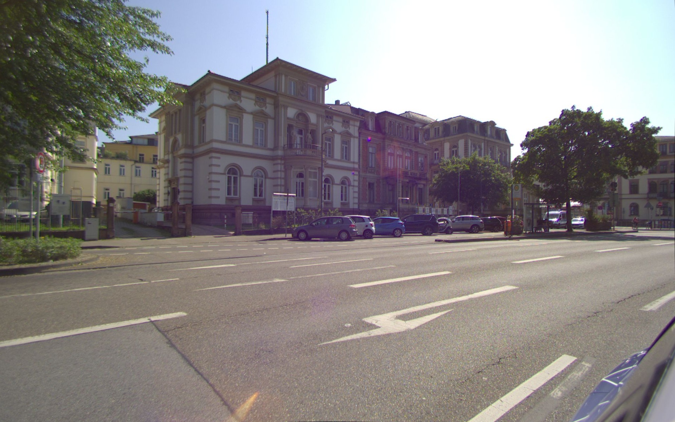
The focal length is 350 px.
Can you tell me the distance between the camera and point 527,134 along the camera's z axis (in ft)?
103

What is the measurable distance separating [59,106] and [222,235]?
13.9 m

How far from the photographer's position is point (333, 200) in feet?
121

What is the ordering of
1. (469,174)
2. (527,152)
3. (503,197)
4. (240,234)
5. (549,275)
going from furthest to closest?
1. (469,174)
2. (503,197)
3. (527,152)
4. (240,234)
5. (549,275)

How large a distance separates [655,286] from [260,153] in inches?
1102

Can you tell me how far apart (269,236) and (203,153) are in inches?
436

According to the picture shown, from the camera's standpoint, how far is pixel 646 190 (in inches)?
2692

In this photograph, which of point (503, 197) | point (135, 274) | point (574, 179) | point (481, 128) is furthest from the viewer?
point (481, 128)

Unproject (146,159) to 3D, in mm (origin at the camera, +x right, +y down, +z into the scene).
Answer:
(-38627, -9496, 72098)

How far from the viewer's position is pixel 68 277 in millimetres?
8222

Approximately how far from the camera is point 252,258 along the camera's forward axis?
1171 cm

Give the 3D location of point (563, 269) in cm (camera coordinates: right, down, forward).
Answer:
(577, 151, 874)

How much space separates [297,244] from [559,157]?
2297 cm

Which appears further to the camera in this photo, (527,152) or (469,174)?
(469,174)

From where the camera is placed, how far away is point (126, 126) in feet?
38.3

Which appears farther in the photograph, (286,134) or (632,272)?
(286,134)

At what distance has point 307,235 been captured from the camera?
70.1 feet

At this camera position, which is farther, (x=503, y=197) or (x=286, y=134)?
(x=503, y=197)

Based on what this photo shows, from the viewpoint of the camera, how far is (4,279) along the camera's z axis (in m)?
8.15

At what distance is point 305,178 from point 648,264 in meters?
24.6

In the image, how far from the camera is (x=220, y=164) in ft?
93.7

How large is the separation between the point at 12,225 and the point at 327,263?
626 inches

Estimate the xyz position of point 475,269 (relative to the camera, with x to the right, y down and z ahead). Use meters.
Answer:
(3.55, 1.49, 8.71)
